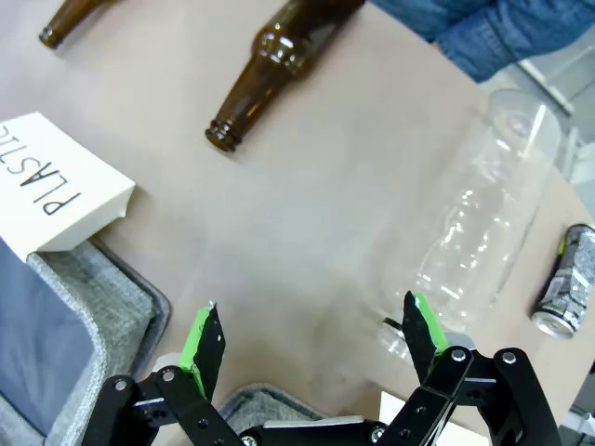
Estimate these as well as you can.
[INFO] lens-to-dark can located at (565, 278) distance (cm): 24.9
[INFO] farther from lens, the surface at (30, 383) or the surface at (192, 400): surface at (30, 383)
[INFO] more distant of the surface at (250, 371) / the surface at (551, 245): surface at (551, 245)
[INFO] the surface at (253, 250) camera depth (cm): 24.9
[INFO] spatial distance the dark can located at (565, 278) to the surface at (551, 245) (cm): 4.8
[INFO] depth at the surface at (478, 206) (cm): 27.6
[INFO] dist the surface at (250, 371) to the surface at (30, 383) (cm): 20.2
